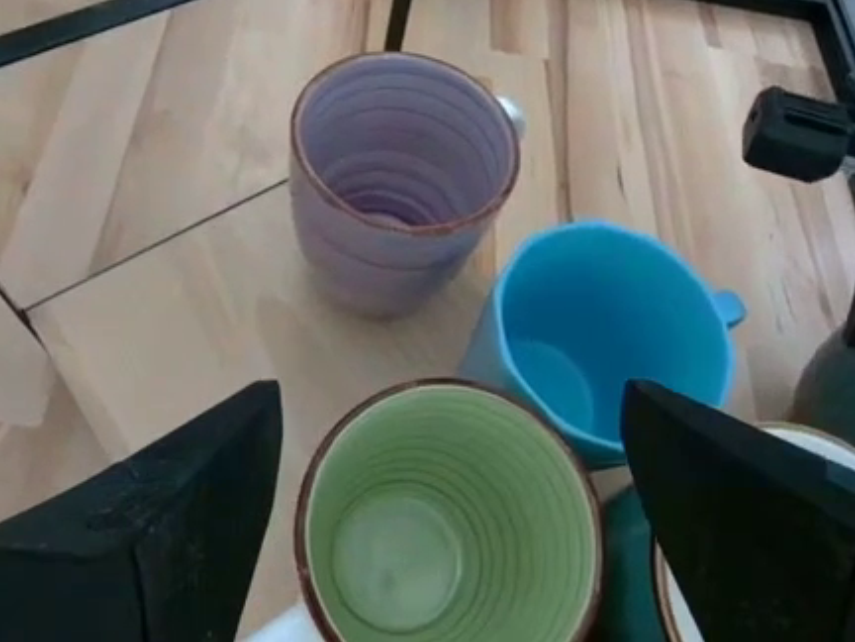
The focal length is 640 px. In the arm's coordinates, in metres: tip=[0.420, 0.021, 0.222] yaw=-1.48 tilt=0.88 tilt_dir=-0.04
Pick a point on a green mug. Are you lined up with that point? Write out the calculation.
Green mug: at (450, 526)
Spot straight below the gripper: (355, 551)
Gap right in the picture ≈ 0.040 m
Gap up in the picture ≈ 0.010 m
Picture right, in the arm's axes = (cos(yaw), sin(yaw)) = (cos(-1.48), sin(-1.48)) = (0.091, -0.996)
Picture up, in the arm's axes = (-sin(yaw), cos(yaw)) = (0.996, 0.091)
Move = gap right × picture right + gap up × picture up = 0.040 × (0.091, -0.996) + 0.010 × (0.996, 0.091) = (0.014, -0.039) m
Target = tip + move = (0.420, 0.021) + (0.014, -0.039) = (0.434, -0.018) m
Distance to move = √(0.014² + (-0.039)²) = 0.041 m
Lined up (within 0.02 m)? 0.041 ≥ 0.02, so no
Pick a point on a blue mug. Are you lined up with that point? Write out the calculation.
Blue mug: at (604, 316)
Spot straight below the gripper: (355, 551)
Gap right in the picture ≈ 0.101 m
Gap up in the picture ≈ 0.092 m
Picture right, in the arm's axes = (cos(yaw), sin(yaw)) = (cos(-1.48), sin(-1.48)) = (0.091, -0.996)
Picture up, in the arm's axes = (-sin(yaw), cos(yaw)) = (0.996, 0.091)
Move = gap right × picture right + gap up × picture up = 0.101 × (0.091, -0.996) + 0.092 × (0.996, 0.091) = (0.101, -0.092) m
Target = tip + move = (0.420, 0.021) + (0.101, -0.092) = (0.521, -0.071) m
Distance to move = √(0.101² + (-0.092)²) = 0.137 m
Lined up (within 0.02 m)? 0.137 ≥ 0.02, so no
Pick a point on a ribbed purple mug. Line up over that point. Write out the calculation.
Ribbed purple mug: at (400, 129)
Spot straight below the gripper: (355, 551)
Gap right in the picture ≈ 0.006 m
Gap up in the picture ≈ 0.167 m
Picture right, in the arm's axes = (cos(yaw), sin(yaw)) = (cos(-1.48), sin(-1.48)) = (0.091, -0.996)
Picture up, in the arm's axes = (-sin(yaw), cos(yaw)) = (0.996, 0.091)
Move = gap right × picture right + gap up × picture up = 0.006 × (0.091, -0.996) + 0.167 × (0.996, 0.091) = (0.167, 0.009) m
Target = tip + move = (0.420, 0.021) + (0.167, 0.009) = (0.587, 0.030) m
Distance to move = √(0.167² + 0.009²) = 0.167 m
Already lined up (within 0.02 m)? 0.167 ≥ 0.02, so no
